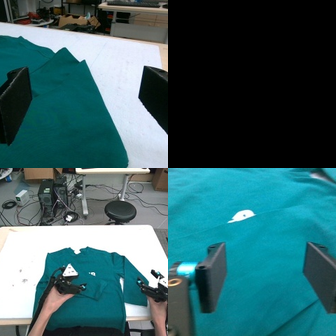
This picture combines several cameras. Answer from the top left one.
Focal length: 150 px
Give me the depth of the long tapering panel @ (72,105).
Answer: Estimated at 0.177 m.
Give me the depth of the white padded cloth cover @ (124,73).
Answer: Estimated at 0.265 m.
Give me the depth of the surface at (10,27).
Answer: Estimated at 0.480 m.
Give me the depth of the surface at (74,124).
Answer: Estimated at 0.154 m.
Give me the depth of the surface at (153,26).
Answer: Estimated at 1.628 m.
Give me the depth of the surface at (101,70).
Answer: Estimated at 0.272 m.
